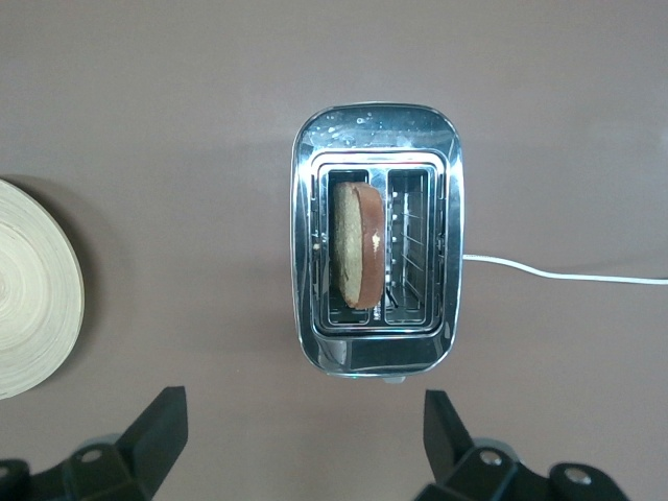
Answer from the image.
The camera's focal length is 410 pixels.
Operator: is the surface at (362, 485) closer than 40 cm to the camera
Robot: no
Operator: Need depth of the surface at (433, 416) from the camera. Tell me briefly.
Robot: Somewhere near 13.3 cm.
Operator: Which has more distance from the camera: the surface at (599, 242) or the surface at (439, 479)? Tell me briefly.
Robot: The surface at (599, 242) is deeper.
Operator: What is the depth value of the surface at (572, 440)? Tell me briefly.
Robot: It's about 59.1 cm away.
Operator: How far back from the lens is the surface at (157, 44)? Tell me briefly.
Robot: It's 50.7 cm away.
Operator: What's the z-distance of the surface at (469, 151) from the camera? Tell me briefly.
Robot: The camera is 53.1 cm from the surface at (469, 151).
